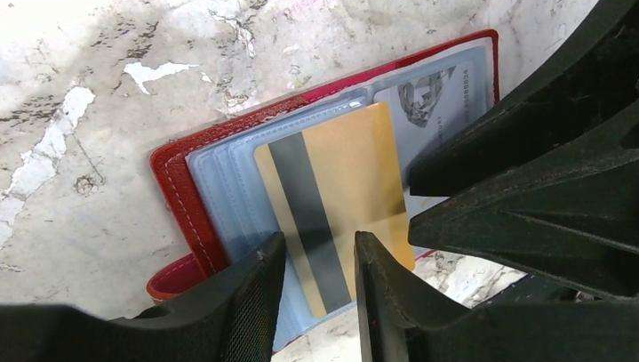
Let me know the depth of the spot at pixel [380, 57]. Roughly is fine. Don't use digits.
six inches
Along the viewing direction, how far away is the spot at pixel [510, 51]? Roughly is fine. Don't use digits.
eight inches
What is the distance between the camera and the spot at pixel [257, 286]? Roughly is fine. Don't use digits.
four inches
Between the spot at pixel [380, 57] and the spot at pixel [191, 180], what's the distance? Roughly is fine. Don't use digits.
three inches
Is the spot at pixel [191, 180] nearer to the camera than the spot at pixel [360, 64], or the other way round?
the spot at pixel [191, 180]
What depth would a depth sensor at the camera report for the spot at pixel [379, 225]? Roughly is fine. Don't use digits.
seven inches
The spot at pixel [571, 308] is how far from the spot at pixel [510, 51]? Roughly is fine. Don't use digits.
eight inches
